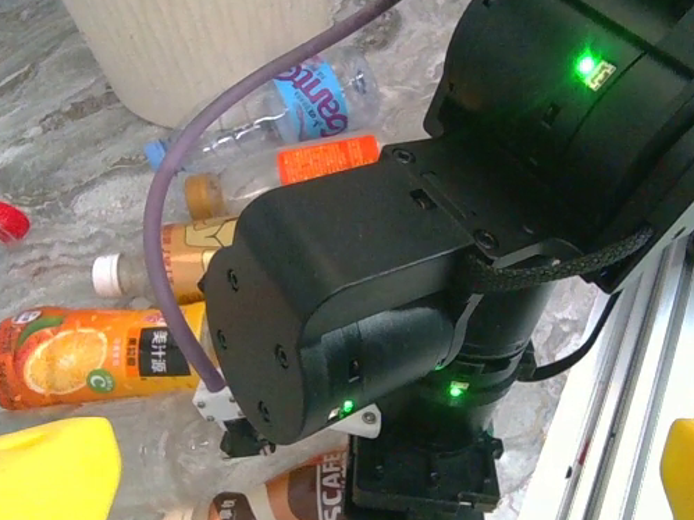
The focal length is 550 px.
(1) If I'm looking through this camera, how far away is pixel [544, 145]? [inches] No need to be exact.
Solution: Its depth is about 6 in.
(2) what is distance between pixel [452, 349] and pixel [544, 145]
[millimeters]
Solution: Roughly 67 mm in a straight line.
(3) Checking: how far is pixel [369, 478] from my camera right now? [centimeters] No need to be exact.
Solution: It's about 22 cm away.
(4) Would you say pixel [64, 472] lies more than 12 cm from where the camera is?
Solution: No
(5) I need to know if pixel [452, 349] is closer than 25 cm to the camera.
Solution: Yes
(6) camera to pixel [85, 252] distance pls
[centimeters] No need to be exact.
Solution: Pixel [85, 252] sits about 44 cm away.
